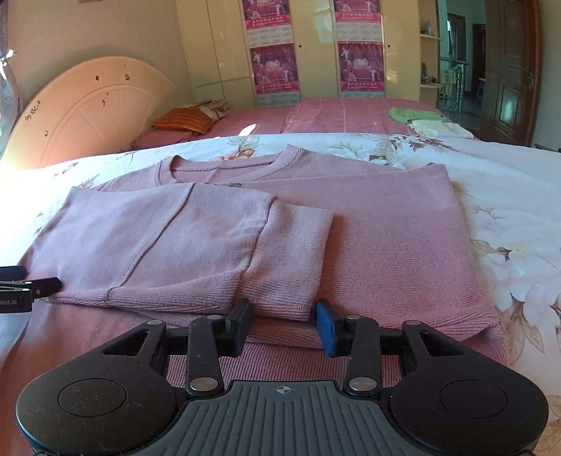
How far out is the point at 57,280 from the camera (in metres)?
0.196

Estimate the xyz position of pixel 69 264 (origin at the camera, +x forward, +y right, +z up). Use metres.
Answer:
(0.217, -0.220, -0.034)

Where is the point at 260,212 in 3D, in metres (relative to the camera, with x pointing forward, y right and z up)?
(0.229, -0.017, 0.013)

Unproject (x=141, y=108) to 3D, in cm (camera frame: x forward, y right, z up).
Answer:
(153.6, -93.4, 81.7)

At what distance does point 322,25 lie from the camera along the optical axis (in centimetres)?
177.4

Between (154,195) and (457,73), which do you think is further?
(457,73)

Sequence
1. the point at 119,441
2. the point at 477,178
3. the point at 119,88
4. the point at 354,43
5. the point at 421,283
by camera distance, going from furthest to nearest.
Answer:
the point at 354,43, the point at 119,88, the point at 477,178, the point at 421,283, the point at 119,441

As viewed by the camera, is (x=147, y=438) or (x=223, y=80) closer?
(x=147, y=438)

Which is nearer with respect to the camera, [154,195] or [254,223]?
[254,223]

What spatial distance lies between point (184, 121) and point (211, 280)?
1.652 meters

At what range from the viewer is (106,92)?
1.187 meters

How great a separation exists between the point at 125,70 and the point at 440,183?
1.844 metres

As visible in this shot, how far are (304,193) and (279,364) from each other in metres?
0.162

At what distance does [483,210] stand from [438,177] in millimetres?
57

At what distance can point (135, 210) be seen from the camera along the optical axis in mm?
271

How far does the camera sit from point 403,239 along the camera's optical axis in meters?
0.188

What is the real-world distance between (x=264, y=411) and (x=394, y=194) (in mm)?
224

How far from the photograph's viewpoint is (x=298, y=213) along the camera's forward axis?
0.729 feet

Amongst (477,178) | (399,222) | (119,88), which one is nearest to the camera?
(399,222)

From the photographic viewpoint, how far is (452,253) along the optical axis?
167 millimetres

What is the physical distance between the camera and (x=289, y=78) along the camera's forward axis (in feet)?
6.939

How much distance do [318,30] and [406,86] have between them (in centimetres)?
89.2

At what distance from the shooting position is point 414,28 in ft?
5.323
